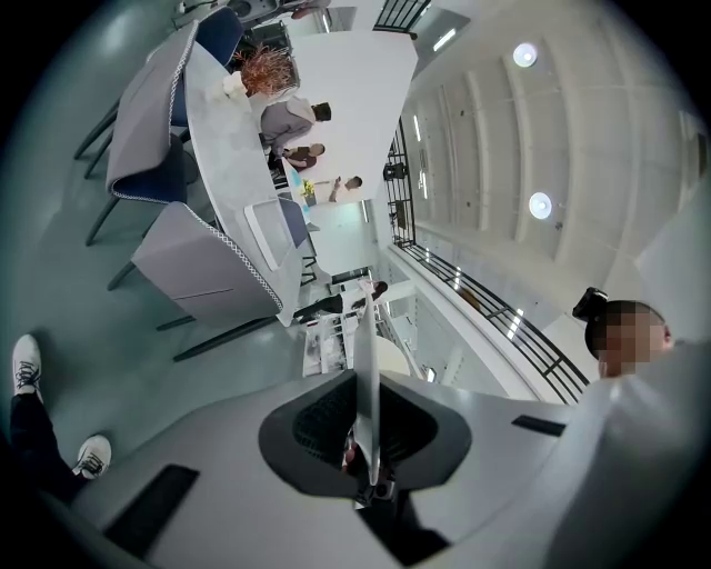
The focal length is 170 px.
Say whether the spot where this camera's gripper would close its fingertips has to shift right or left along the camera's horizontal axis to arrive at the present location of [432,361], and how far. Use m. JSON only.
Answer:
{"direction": "right", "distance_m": 1.821}

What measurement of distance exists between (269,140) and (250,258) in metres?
1.540

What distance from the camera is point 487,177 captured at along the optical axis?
405.7 cm

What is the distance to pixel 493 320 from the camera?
8.486ft

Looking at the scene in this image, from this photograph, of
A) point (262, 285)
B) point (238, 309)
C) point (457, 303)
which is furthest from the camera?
point (457, 303)

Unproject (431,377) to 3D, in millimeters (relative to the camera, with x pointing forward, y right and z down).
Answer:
(3248, 1621, 1979)

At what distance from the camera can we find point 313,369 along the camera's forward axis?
261.5 cm

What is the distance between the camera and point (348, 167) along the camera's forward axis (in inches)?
111.85

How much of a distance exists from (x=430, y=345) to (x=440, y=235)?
176.00 inches

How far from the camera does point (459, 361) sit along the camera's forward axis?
258.8cm

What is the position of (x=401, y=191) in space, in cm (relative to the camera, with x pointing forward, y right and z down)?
(500.5, 145.4, -313.2)

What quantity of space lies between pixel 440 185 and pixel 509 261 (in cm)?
433.8

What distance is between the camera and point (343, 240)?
5.990 m

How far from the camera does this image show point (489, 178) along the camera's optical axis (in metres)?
4.010

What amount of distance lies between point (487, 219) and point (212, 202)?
684.7cm

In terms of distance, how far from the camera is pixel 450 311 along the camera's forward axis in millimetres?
2602

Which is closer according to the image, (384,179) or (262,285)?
(262,285)

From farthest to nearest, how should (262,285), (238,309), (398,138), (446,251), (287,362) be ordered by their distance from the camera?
1. (446,251)
2. (398,138)
3. (287,362)
4. (238,309)
5. (262,285)

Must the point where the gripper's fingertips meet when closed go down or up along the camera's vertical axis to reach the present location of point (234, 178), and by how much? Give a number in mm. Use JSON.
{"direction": "up", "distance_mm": 427}

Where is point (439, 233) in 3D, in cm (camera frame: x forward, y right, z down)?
(616.8, 327.2, -211.6)

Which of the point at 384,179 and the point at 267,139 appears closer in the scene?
the point at 267,139

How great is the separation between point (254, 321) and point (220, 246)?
472 millimetres

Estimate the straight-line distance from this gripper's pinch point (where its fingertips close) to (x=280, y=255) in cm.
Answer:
72.3

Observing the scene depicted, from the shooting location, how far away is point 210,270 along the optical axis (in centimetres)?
29.7

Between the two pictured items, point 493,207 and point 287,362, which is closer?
point 287,362

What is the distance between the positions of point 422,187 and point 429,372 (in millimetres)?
7333

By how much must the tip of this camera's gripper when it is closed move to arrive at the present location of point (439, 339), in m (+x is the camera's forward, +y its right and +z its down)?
(3.122, 1.706, 1.049)
